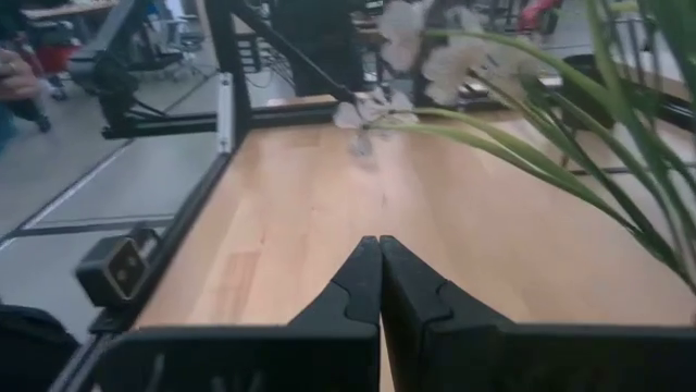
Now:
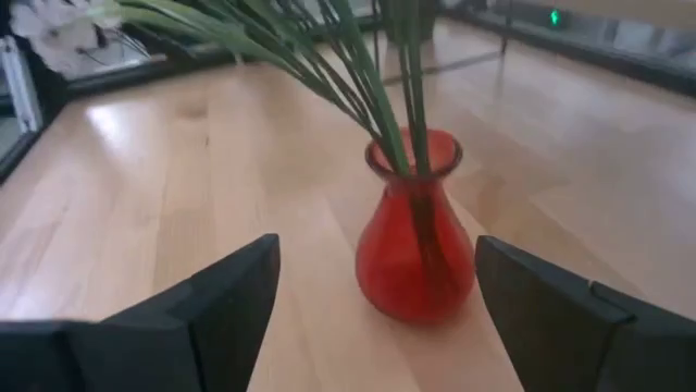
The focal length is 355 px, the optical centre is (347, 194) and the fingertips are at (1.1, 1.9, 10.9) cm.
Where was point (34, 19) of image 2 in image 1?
[354, 114]
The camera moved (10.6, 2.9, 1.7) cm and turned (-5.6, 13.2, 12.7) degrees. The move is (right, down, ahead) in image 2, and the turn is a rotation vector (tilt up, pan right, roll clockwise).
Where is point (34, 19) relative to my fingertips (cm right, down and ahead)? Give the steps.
In image 1: (354, 114)
Lens distortion: small
Without the rotation = (354, 114) rotated by (5.6, -13.2, -12.7) degrees = (248, 84)
Shift in x = 248 - 34 = 214 px
Pixels from centre = 248 - 347 = -99 px
Depth = (focal length × move right - pixels from centre × move ahead) / shift = (355 × 10.6 - (-99) × 1.7) / 214 = (3763 - (-168.3)) / 214 = 3931.3 / 214 = 18.4 cm
Right of the camera ≈ -16.4 cm
Down from the camera ≈ -9.2 cm
From the fingertips = (right, down, depth) - fingertips = (-16.4, -9.2, 18.4) - (1.1, 1.9, 10.9) = (-17.5, -11.1, 7.5) cm
Is that point where the fingertips would close? no
